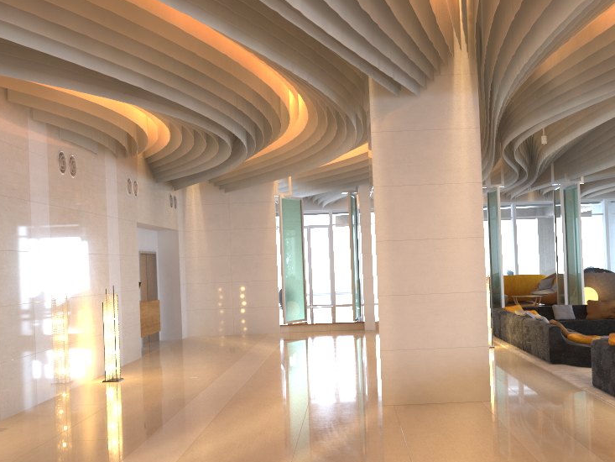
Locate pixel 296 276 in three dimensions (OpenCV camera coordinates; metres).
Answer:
(-0.27, 1.17, 18.96)

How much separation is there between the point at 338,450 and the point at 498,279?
1278 centimetres

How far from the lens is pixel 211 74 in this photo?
27.5ft

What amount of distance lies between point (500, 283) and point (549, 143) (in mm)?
5777

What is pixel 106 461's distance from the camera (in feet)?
21.4

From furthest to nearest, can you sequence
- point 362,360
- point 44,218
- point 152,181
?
point 152,181, point 362,360, point 44,218

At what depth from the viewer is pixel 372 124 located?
854cm

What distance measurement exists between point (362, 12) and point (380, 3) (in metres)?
0.19

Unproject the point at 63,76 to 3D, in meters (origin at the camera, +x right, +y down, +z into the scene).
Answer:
(-2.42, -1.52, 7.61)

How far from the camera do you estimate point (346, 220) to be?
25.8 meters

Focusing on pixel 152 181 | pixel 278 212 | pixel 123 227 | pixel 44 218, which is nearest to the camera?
pixel 44 218

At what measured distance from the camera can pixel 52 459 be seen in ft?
21.9

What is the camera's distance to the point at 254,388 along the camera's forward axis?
1006cm

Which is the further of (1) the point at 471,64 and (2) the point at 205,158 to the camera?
(2) the point at 205,158

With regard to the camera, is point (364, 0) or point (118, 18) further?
point (118, 18)

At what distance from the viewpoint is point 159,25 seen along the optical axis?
23.3 feet

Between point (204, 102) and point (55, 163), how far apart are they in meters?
3.02

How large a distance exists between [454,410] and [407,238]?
1975 mm

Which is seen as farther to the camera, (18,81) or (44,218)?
(44,218)

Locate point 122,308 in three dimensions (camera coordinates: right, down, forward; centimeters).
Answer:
(-327, 138, 1340)

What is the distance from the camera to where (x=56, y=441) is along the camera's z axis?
7433mm

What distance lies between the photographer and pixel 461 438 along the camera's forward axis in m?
6.67

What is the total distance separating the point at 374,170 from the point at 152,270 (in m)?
10.4
